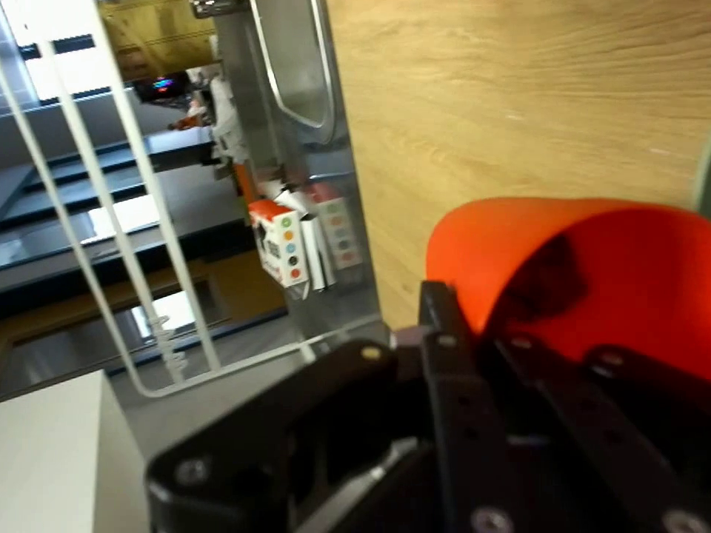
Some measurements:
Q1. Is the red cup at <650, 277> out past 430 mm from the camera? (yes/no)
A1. No.

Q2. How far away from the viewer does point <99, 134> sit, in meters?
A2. It's about 4.895 m away.

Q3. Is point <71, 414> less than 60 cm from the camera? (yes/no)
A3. No.

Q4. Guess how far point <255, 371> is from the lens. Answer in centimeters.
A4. 303.3 cm from the camera.

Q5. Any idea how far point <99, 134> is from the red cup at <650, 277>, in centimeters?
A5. ~543.6 cm

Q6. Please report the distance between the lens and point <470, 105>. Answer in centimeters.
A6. Somewhere near 43.3 cm.

